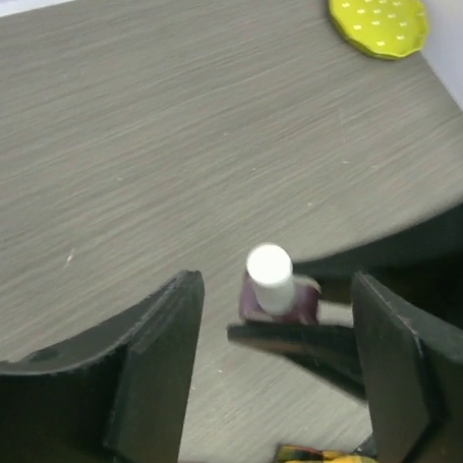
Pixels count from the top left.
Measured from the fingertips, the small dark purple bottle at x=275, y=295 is 0.008 m away.
